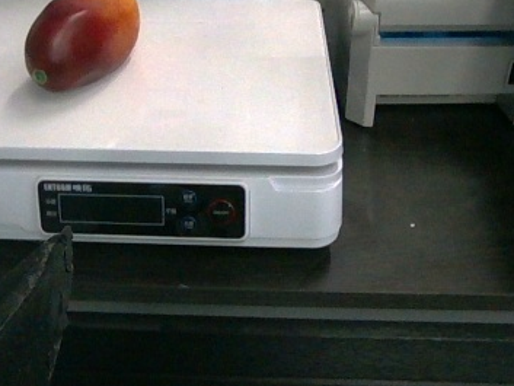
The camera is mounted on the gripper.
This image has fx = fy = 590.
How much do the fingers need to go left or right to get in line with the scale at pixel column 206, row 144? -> 4.2 centimetres left, more or less.
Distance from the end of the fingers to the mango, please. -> I estimate 33.7 centimetres.
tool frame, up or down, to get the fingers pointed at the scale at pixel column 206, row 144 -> Move the gripper down.
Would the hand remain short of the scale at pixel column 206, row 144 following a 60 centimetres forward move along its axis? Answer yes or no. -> No.
